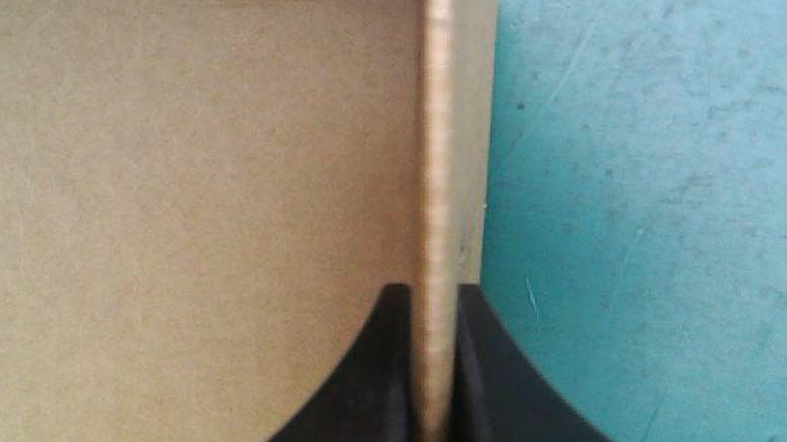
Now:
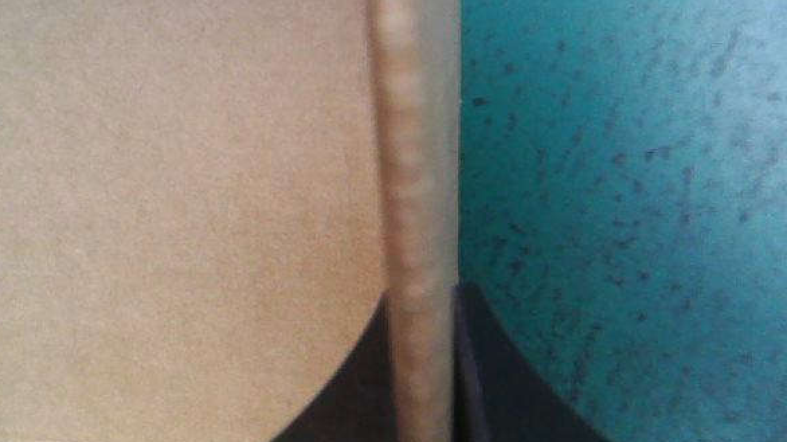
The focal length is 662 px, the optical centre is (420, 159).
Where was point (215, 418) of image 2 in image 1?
out of view
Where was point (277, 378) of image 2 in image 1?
out of view
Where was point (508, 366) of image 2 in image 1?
on the gripper
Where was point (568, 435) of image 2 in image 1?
on the gripper
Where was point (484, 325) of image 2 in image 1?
on the gripper
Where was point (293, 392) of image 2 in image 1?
out of view
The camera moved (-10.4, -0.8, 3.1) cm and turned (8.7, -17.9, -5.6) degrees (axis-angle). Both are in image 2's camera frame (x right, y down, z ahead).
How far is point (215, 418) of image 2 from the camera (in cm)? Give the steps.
Match in image 1: out of view, so can't triangulate
Estimated depth ≈ 19.6 cm
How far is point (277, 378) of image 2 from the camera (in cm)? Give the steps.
Match in image 1: out of view, so can't triangulate
Estimated depth ≈ 18.9 cm
